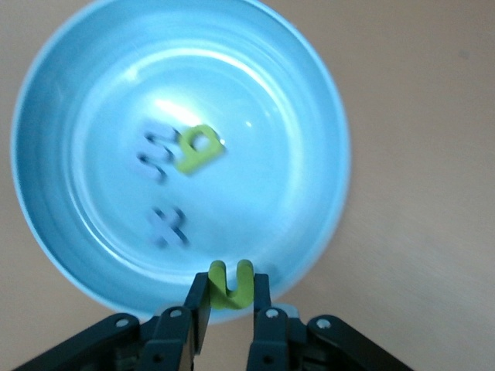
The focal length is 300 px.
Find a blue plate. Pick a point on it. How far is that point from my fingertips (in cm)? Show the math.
Where the fingertips would meet: pixel (231, 302), depth ≈ 16.4 cm
Blue plate: pixel (53, 231), depth ≈ 18.7 cm
Forward = object depth − fingertip depth = 18.7 − 16.4 = 2.3 cm
Right of the fingertips ≈ -11.3 cm
Down from the fingertips ≈ -3.5 cm
Straight-line distance = √(forward² + right² + down²) = √(2.3² + (-11.3)² + (-3.5)²) = 12.1 cm
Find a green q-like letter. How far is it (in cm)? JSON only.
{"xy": [199, 148], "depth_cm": 19.3}
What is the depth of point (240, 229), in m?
0.197
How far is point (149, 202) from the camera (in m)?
0.199
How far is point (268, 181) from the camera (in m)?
0.194
